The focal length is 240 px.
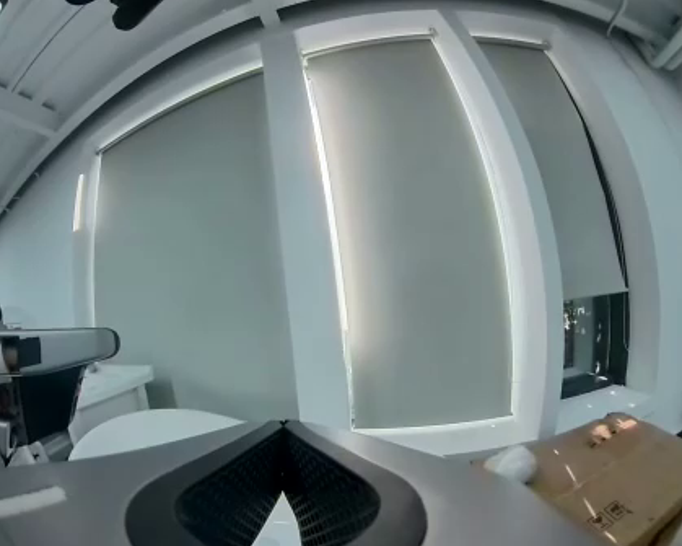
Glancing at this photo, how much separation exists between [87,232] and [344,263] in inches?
69.30

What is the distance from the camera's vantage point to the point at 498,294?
1039mm

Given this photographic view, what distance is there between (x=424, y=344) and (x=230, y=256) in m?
0.98

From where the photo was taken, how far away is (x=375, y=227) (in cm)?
110.0

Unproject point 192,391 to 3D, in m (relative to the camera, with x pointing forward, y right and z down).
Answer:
(1.058, -0.771, 0.630)

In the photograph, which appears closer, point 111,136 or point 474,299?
point 474,299

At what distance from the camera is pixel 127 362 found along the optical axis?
3.586ft

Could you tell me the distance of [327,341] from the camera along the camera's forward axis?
0.92m

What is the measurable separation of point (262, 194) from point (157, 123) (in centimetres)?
104.3

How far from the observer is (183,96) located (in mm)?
1204

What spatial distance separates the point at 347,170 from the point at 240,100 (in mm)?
792

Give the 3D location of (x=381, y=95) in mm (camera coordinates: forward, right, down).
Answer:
(1156, 237, -901)

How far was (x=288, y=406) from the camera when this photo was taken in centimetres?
103.4

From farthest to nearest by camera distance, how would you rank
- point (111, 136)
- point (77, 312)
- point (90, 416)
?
point (111, 136) → point (77, 312) → point (90, 416)

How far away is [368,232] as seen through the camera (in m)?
1.10

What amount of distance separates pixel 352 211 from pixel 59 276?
1999 millimetres

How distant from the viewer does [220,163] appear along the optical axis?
46.32 inches

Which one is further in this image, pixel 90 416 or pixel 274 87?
pixel 274 87

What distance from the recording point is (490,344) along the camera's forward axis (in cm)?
102.0

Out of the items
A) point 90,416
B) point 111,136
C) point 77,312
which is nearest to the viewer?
point 90,416

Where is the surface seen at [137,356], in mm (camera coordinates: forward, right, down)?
(1095, -1192, 479)

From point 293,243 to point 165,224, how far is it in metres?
0.83

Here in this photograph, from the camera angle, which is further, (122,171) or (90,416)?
(122,171)
